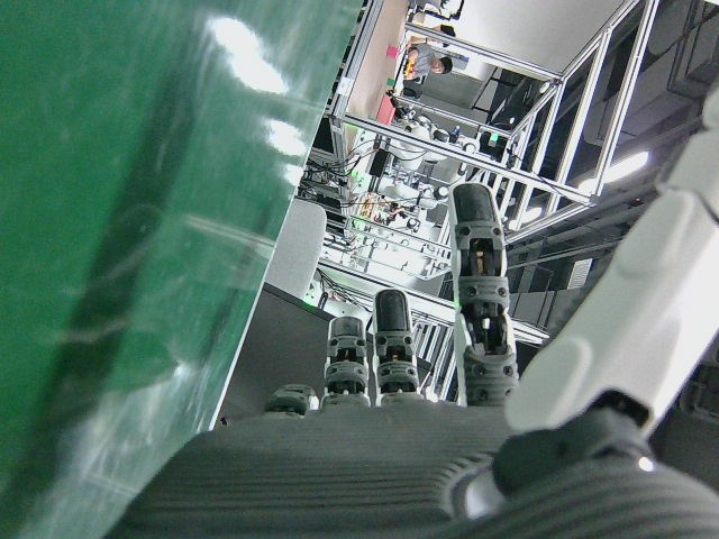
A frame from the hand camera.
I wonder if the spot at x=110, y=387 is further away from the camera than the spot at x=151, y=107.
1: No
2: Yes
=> 2
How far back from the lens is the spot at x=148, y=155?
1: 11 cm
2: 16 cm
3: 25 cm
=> 1
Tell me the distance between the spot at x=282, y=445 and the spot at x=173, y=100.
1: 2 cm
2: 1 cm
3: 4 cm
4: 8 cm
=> 4
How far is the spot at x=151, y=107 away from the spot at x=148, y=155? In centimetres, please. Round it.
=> 1 cm.
